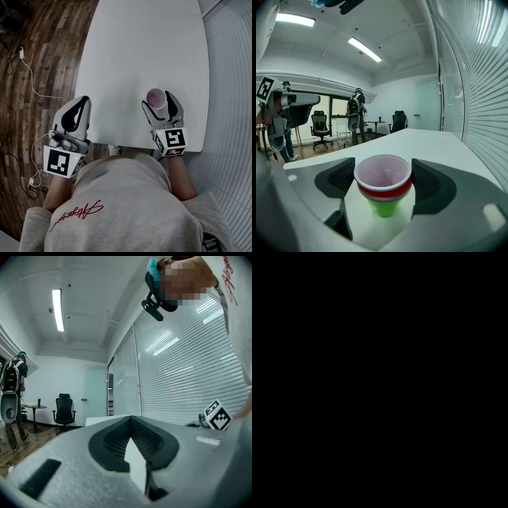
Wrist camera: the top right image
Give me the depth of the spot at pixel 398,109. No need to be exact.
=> 304 cm.
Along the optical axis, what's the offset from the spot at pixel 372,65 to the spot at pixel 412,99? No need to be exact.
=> -42 cm.
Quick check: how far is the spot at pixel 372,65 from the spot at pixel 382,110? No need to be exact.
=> 233 cm.
